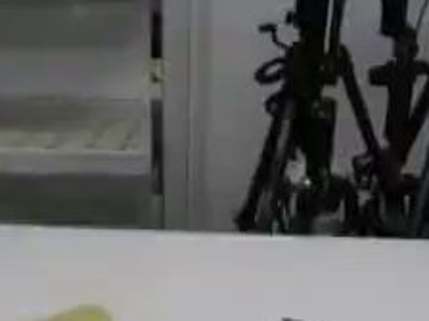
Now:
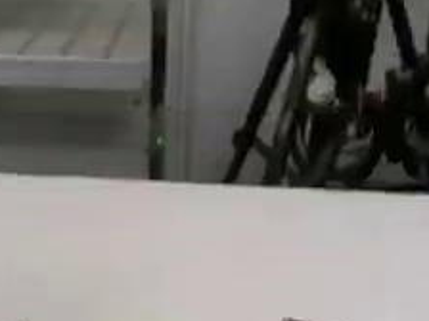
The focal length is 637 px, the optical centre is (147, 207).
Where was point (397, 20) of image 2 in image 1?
[360, 117]
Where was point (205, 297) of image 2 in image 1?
[152, 289]
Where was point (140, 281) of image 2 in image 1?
[114, 282]
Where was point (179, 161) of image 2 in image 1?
hidden
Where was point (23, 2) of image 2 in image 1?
[57, 108]
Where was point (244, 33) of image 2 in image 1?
[242, 129]
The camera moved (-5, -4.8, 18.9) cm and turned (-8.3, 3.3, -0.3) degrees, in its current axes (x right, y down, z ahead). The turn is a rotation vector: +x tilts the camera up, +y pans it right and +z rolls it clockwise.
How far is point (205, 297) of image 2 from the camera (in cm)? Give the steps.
Match in image 1: (152, 289)
Lens distortion: small
With the camera's turn undone = (152, 289) rotated by (8.3, -3.3, 0.3) degrees = (115, 196)
Shift in y = 196 - 297 = -101 px
Pixels from centre = 196 - 207 = -11 px
Depth = (focal length × move down - pixels from centre × move ahead) / shift = (637 × (-4.8) - (-11) × 18.9) / (-101) = (-3057.6 - (-207.9)) / (-101) = -2849.7 / (-101) = 28.2 cm
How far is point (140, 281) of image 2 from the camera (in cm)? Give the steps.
Match in image 1: (114, 282)
Lens distortion: small
With the camera's turn undone = (114, 282) rotated by (8.3, -3.3, 0.3) degrees = (77, 189)
Shift in y = 189 - 281 = -92 px
Pixels from centre = 189 - 207 = -18 px
Depth = (focal length × move down - pixels from centre × move ahead) / shift = (637 × (-4.8) - (-18) × 18.9) / (-92) = (-3057.6 - (-340.2)) / (-92) = -2717.4 / (-92) = 29.5 cm
